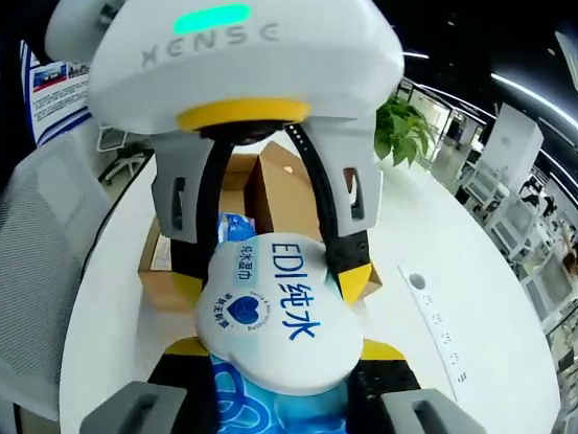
- From where this photo was taken, how far away is pixel <113, 180>, in meters?
- 1.69 metres
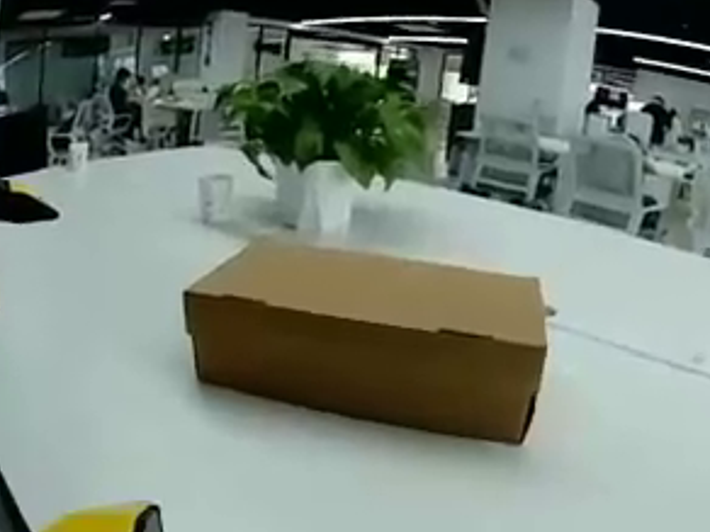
- From where this photo was taken, how far away is pixel <679, 18>, in meters?
- 4.73 metres
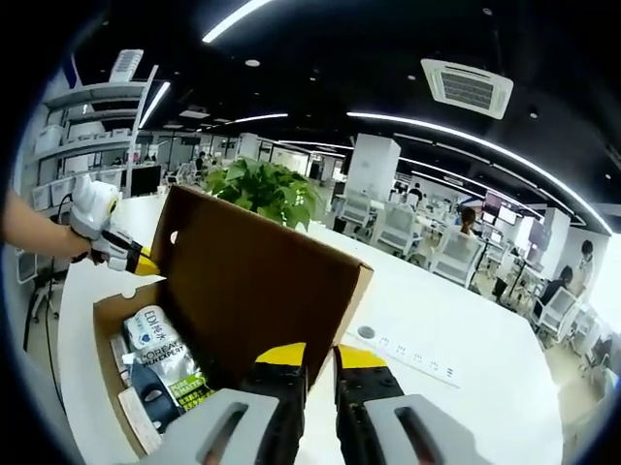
- From where this photo was taken, how far away is pixel <485, 276>, in meters?
- 3.42 metres
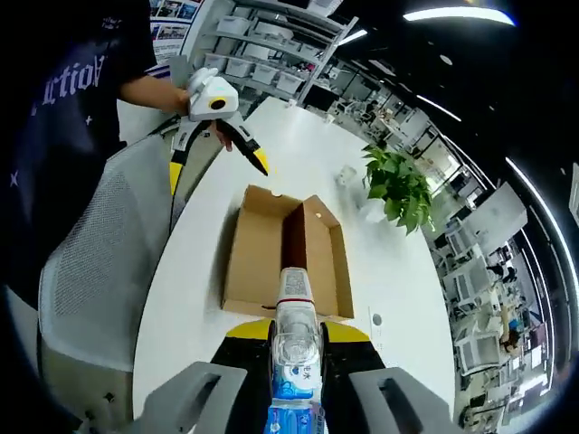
- From where this photo was taken, how far away is pixel <384, 260>, in meters?
- 0.68 metres
